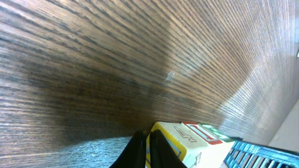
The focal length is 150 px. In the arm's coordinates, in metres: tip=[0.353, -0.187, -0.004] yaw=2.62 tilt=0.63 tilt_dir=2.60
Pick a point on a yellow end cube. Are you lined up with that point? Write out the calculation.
Yellow end cube: at (175, 139)
Spot straight below the gripper: (140, 128)
Offset right in the image: about 0.013 m
Offset up in the image: about 0.000 m
Image right, in the arm's axes = (cos(yaw), sin(yaw)) = (cos(2.62), sin(2.62)) = (-0.867, 0.498)
Image up, in the arm's axes = (-sin(yaw), cos(yaw)) = (-0.498, -0.867)
Move = offset right * image right + offset up * image up = 0.013 * (-0.867, 0.498) + 0.000 * (-0.498, -0.867) = (-0.011, 0.006) m
Target = tip + move = (0.353, -0.187) + (-0.011, 0.006) = (0.342, -0.181) m
Distance to move = sqrt((-0.011)^2 + 0.006^2) = 0.013 m
Lined up (within 0.02 m)? 0.013 < 0.02, so yes
